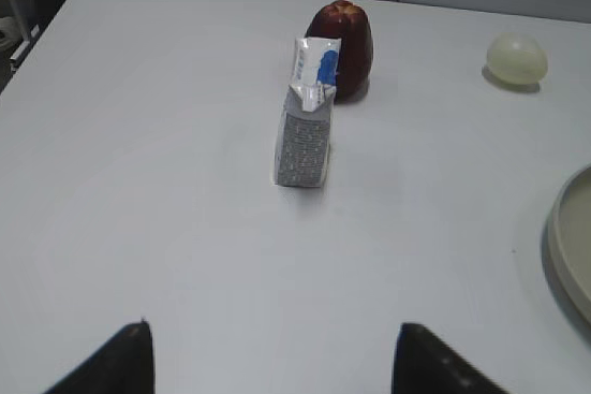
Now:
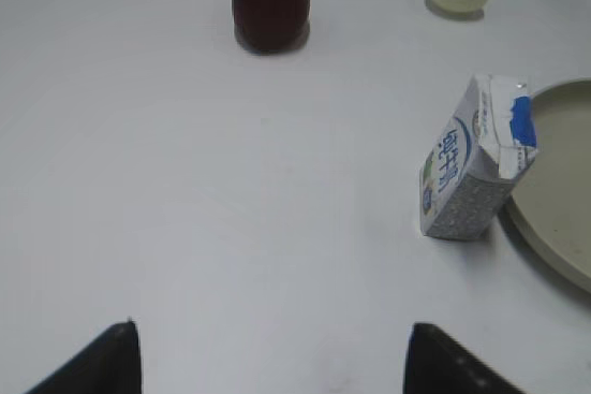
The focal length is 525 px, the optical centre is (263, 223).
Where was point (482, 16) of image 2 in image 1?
[538, 90]
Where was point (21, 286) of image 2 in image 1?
[77, 287]
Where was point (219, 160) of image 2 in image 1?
[273, 194]
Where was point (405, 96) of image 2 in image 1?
[458, 155]
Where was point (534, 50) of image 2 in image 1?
[589, 127]
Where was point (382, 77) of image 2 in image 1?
[436, 136]
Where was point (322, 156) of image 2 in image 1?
[372, 202]
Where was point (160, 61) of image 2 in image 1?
[227, 100]
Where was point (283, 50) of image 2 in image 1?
[343, 102]
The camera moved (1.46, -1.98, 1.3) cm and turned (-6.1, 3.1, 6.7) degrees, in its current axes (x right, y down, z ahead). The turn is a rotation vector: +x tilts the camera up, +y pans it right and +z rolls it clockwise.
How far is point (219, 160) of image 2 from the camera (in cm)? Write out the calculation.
Match in image 1: (273, 194)
Lens distortion: small
Corrected for the turn = (273, 194) rotated by (6.1, -3.1, -6.7) degrees = (238, 138)
Parallax in y = 138 - 160 = -22 px
Pixels from centre = 138 - 223 = -85 px
Depth = (focal length * move down - pixels from centre * move ahead) / parallax = (525 * (-1.98) - (-85) * 1.3) / (-22) = (-1039.5 - (-110.5)) / (-22) = -929 / (-22) = 42.2 cm
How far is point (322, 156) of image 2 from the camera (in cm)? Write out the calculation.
Match in image 1: (372, 202)
Lens distortion: small
Corrected for the turn = (372, 202) rotated by (6.1, -3.1, -6.7) degrees = (337, 135)
Parallax in y = 135 - 156 = -21 px
Pixels from centre = 135 - 223 = -88 px
Depth = (focal length * move down - pixels from centre * move ahead) / parallax = (525 * (-1.98) - (-88) * 1.3) / (-21) = (-1039.5 - (-114.4)) / (-21) = -925.1 / (-21) = 44.1 cm
